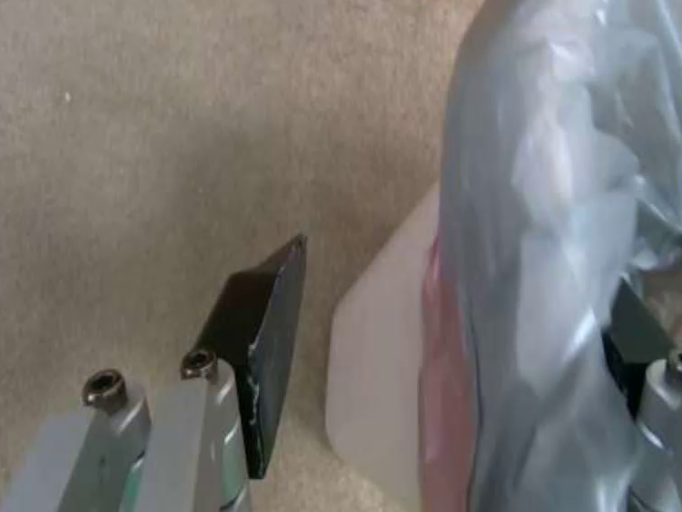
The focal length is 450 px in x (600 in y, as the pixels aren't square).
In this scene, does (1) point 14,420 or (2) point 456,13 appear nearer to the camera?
(1) point 14,420

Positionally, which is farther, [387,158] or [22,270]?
[387,158]

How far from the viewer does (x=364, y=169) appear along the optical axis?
389 millimetres

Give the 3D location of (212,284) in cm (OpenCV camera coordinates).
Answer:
(-9.5, 1.6, 33.8)

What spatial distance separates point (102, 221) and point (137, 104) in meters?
0.072

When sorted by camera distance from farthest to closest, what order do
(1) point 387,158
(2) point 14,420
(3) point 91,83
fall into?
(1) point 387,158 > (3) point 91,83 > (2) point 14,420

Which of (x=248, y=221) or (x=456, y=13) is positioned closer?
(x=248, y=221)

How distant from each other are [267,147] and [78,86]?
0.453 ft

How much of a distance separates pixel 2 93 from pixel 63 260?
9.8 centimetres

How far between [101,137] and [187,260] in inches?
3.59

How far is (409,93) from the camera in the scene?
1.360 feet

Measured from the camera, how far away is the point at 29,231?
0.312m

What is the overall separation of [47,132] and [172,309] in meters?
0.128

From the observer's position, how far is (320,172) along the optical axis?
377 mm

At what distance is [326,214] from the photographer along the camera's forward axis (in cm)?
37.2

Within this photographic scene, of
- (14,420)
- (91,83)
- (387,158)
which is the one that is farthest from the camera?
(387,158)

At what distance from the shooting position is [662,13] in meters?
0.129

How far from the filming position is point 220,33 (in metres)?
0.373

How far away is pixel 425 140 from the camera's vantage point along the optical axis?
41.1cm

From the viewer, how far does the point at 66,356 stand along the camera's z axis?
30.5 cm

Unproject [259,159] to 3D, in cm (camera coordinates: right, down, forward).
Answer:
(-6.5, -5.9, 36.5)

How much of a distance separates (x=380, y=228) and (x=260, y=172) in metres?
0.106

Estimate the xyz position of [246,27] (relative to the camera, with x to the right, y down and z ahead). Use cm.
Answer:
(-7.9, -14.5, 38.0)
